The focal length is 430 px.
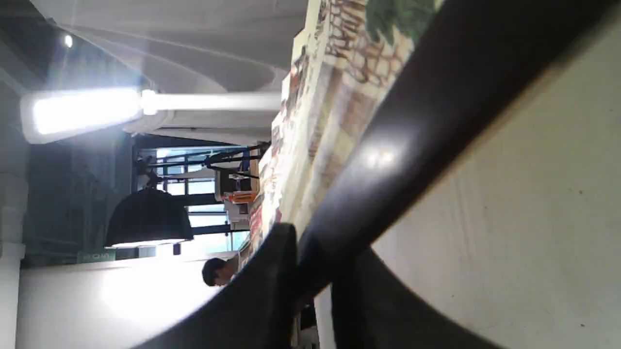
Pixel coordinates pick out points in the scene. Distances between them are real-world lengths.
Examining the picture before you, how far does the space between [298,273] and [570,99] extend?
0.793 ft

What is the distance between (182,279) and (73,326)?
961 millimetres

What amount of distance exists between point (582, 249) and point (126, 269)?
392.5cm

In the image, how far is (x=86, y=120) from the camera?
0.416 meters

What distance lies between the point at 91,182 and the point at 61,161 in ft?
1.229

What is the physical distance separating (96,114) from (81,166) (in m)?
4.546

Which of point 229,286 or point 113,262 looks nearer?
point 229,286

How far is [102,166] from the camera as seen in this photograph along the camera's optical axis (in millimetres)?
4680

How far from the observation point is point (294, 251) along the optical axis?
4.04 inches

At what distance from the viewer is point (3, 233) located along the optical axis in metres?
3.510

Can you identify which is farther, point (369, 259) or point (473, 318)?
point (473, 318)

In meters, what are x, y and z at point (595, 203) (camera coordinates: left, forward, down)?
(-0.164, 0.255, 0.024)

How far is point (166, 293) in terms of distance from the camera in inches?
143.56

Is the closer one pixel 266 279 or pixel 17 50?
pixel 266 279

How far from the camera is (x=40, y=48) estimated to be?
3611mm

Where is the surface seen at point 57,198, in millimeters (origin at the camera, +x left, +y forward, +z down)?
(2409, 4120, 341)

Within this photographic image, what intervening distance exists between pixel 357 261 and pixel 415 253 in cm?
41.2

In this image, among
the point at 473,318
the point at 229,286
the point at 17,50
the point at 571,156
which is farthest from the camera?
the point at 17,50

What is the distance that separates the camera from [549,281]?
0.290m

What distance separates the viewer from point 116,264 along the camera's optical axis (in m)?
3.688

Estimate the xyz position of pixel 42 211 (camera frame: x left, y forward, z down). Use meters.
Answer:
(2.448, 3.947, 0.441)

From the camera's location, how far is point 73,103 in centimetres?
38.9

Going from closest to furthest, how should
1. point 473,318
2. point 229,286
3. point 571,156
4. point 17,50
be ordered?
point 229,286 < point 571,156 < point 473,318 < point 17,50
